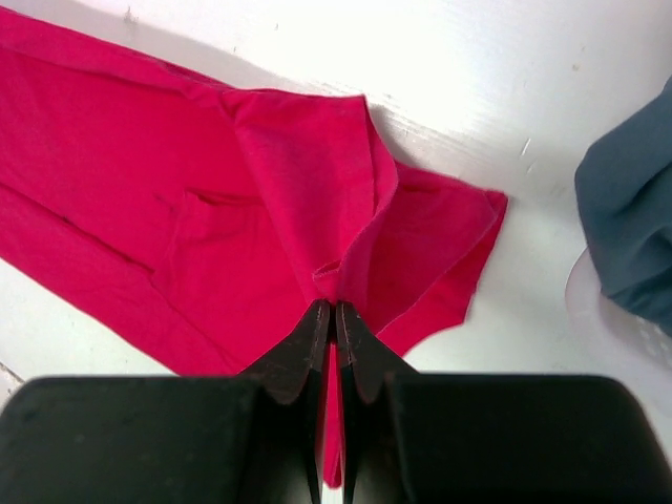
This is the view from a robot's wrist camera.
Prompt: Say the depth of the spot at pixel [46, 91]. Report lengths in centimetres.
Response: roughly 40.1 cm

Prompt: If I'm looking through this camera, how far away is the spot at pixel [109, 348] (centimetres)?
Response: roughly 44.6 cm

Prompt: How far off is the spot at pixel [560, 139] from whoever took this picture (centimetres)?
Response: roughly 26.8 cm

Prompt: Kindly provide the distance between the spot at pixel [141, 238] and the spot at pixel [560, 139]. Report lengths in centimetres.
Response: roughly 36.4 cm

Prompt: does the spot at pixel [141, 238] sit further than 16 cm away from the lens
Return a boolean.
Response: true

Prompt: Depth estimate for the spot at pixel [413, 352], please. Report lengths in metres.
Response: roughly 0.332 m

